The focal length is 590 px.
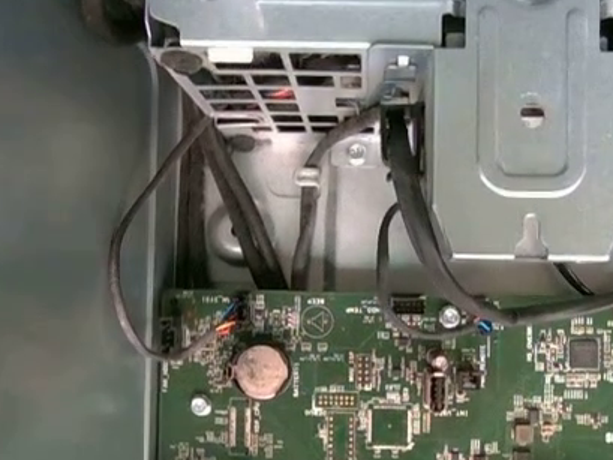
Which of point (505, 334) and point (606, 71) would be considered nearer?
point (606, 71)

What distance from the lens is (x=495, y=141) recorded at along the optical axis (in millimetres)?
145

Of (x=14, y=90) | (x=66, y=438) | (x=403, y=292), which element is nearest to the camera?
(x=14, y=90)

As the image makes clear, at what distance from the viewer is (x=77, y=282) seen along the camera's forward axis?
0.174m

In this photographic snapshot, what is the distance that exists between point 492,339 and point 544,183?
94mm

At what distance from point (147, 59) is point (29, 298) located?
4.45 inches

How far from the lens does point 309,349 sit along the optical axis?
0.740ft

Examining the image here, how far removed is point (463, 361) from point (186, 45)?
5.72 inches

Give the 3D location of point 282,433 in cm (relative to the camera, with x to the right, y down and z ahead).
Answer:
(-0.9, 7.8, 22.3)

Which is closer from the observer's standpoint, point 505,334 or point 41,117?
point 41,117

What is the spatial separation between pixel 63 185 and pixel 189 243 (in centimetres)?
8.6

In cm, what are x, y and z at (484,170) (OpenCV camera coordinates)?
(4.4, -1.5, 14.4)

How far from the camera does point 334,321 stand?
226mm

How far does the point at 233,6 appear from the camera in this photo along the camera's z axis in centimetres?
15.7

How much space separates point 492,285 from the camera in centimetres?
23.4

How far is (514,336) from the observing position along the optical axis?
0.218 meters

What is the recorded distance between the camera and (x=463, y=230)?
14.4 centimetres

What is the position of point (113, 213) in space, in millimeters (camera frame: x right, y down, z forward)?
(-62, -5, 198)

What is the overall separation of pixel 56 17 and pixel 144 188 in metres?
0.073

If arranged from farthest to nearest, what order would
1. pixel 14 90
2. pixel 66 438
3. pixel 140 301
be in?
pixel 140 301 → pixel 66 438 → pixel 14 90

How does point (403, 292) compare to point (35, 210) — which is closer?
point (35, 210)

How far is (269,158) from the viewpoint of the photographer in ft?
0.830

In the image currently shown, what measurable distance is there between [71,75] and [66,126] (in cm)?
1.5
